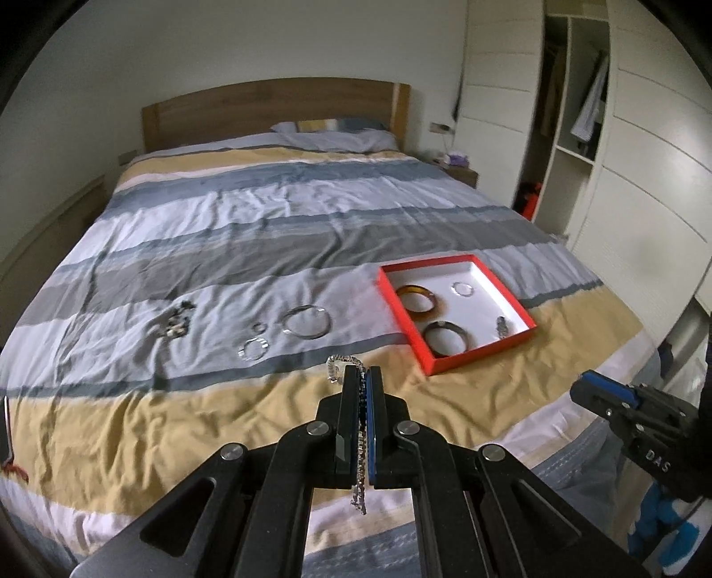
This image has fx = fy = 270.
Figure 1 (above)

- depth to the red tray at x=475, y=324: 43 centimetres
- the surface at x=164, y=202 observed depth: 78 centimetres
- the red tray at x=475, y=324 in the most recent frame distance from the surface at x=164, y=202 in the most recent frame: 108 centimetres
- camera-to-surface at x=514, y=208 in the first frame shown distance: 158 centimetres
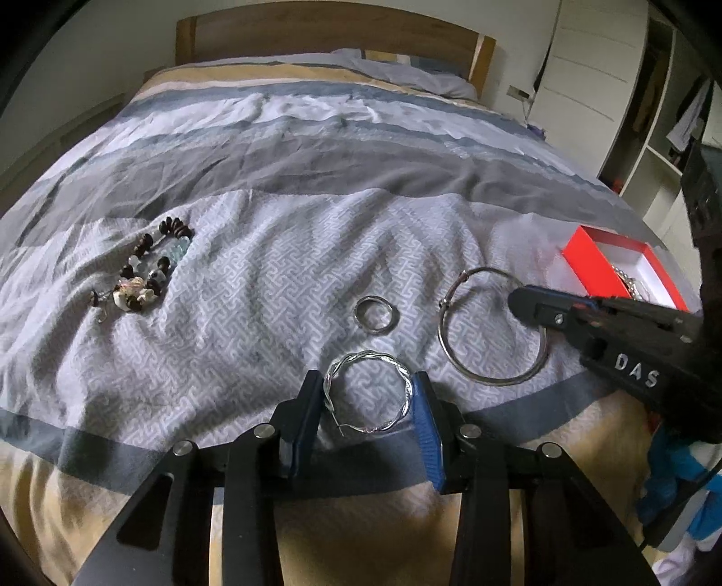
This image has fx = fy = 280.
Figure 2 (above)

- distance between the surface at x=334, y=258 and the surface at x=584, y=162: 184 centimetres
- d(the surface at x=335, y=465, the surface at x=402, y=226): 16 centimetres
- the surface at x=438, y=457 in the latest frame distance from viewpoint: 7 centimetres
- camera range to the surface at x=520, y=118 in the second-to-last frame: 122 centimetres
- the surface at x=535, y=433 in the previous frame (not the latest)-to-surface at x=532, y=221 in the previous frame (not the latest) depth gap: 121 centimetres
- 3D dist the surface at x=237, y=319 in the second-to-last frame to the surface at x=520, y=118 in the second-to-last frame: 188 centimetres
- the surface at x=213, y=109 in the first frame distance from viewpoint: 122 centimetres
